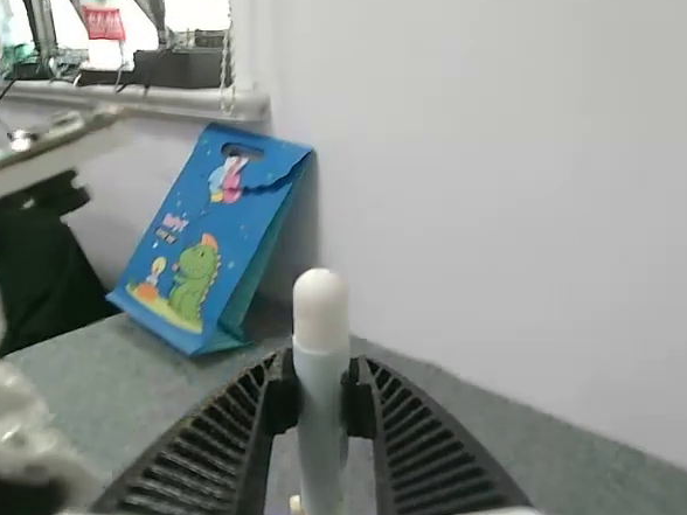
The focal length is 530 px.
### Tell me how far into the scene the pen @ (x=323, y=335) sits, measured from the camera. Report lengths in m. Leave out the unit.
0.115

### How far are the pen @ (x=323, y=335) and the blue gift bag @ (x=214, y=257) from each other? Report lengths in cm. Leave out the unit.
49.9

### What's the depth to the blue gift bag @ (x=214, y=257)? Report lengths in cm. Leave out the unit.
59.3

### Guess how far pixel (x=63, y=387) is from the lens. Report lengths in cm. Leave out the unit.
53.5

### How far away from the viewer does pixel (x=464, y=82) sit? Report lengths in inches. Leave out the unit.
17.8

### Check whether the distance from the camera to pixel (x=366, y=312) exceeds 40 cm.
yes

